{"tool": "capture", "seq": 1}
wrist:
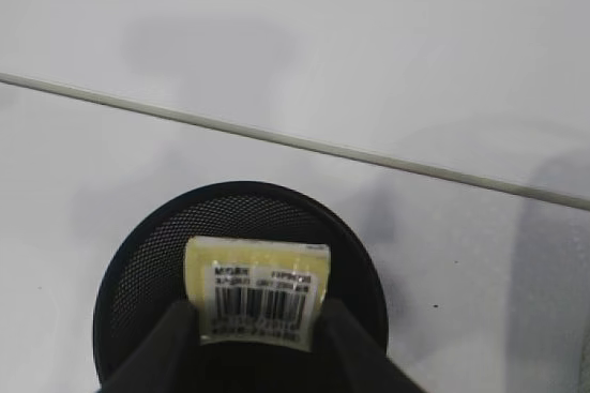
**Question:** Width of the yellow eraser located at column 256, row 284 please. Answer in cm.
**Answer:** 2.9 centimetres

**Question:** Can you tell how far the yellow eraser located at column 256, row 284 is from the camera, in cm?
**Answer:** 11.1 centimetres

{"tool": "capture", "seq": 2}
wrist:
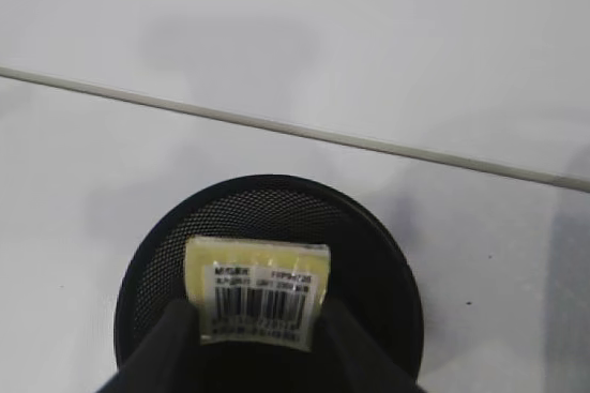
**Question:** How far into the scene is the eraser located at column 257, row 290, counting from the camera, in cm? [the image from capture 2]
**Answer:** 11.0 centimetres

